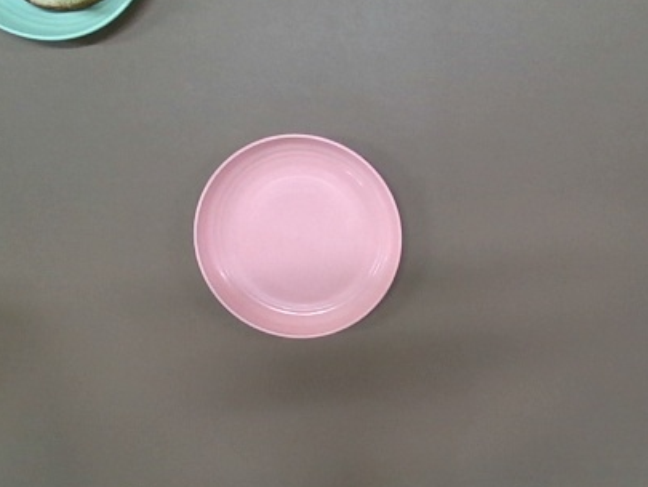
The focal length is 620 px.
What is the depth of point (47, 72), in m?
0.575
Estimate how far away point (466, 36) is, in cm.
57.3
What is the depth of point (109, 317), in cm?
63.6
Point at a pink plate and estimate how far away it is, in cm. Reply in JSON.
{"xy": [298, 234], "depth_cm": 61.2}
